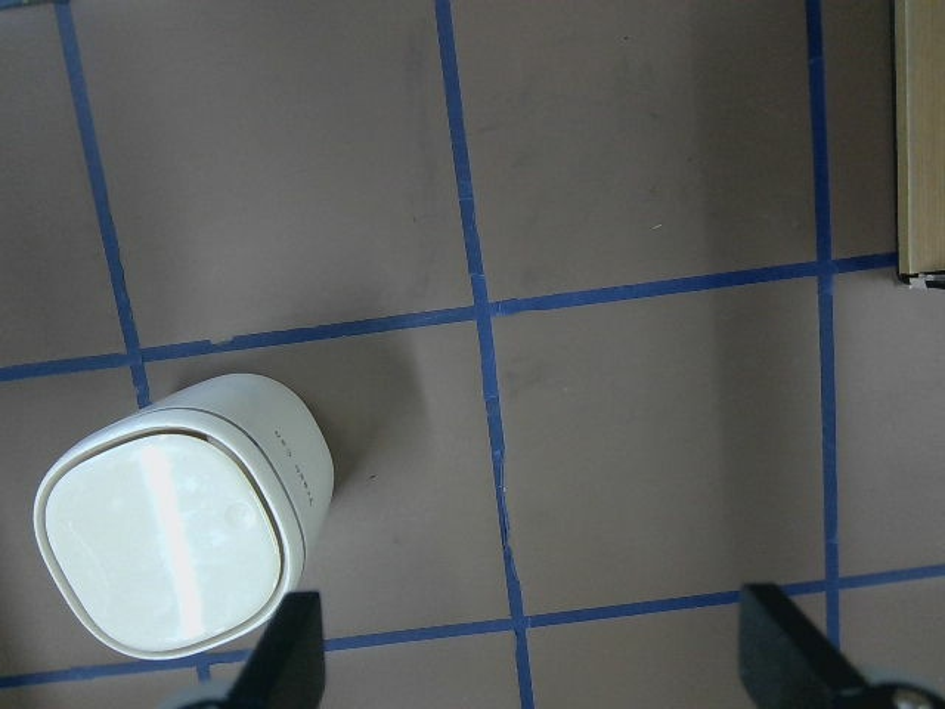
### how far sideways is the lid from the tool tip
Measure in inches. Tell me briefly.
Estimate: 6.9 inches to the left.

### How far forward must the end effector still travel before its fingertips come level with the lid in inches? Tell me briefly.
Looks like 7.5 inches.

